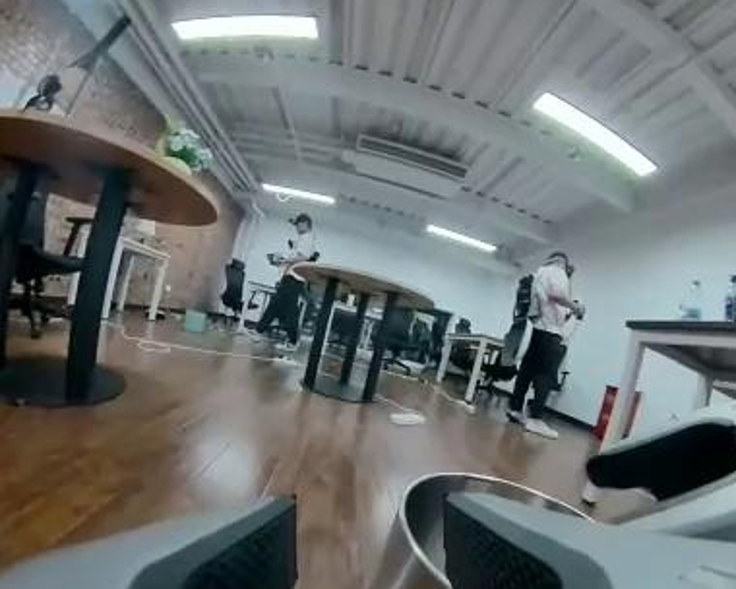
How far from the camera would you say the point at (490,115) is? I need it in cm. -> 277.6 centimetres
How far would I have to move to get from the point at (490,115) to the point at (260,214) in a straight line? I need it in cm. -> 437.7 centimetres
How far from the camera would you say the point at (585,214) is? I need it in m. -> 3.770 metres
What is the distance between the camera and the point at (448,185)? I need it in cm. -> 387.4 centimetres
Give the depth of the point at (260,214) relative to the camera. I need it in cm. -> 561.2 centimetres
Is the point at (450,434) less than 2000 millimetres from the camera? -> yes
